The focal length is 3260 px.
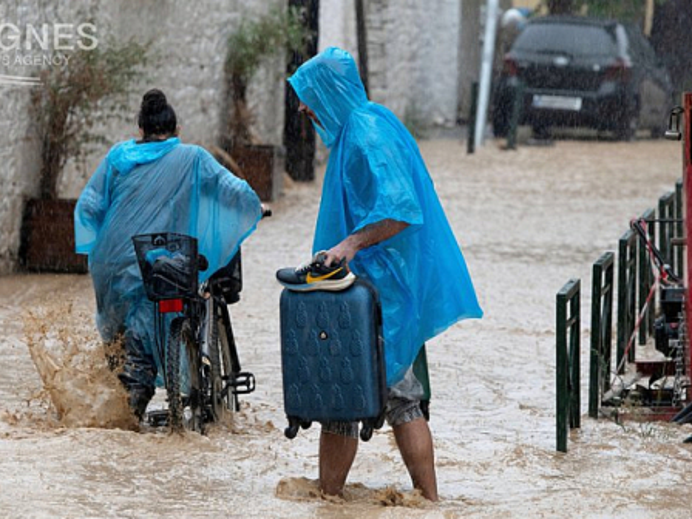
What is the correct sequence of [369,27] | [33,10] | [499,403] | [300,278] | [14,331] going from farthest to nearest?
[369,27]
[33,10]
[14,331]
[499,403]
[300,278]

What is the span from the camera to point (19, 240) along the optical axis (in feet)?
69.3

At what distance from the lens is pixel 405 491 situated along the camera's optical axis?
406 inches

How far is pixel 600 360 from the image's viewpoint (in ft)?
43.2

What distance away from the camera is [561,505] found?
10115 millimetres

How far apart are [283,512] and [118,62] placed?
12.8m

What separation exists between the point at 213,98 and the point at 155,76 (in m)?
3.77

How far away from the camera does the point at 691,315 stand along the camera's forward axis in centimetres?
1300

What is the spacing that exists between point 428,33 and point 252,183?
1501 cm

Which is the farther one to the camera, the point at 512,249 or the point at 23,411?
the point at 512,249

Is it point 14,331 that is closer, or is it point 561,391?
point 561,391

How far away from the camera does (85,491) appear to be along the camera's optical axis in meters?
9.93

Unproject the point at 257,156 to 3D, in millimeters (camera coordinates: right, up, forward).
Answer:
(-792, 916, 29073)

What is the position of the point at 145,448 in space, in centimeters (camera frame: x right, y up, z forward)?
(-70, -66, 1133)

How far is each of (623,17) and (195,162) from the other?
37.9 m

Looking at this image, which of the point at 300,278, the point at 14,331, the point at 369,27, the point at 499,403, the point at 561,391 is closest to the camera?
the point at 300,278

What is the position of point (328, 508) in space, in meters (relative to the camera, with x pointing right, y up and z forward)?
(-0.05, -0.75, 9.80)

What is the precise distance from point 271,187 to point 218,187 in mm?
16567

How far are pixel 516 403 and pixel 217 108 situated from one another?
53.3ft

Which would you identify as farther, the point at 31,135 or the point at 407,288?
the point at 31,135

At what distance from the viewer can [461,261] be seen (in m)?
10.2

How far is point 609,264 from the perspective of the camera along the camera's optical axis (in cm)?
1374

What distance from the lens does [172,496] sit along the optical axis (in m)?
10.1
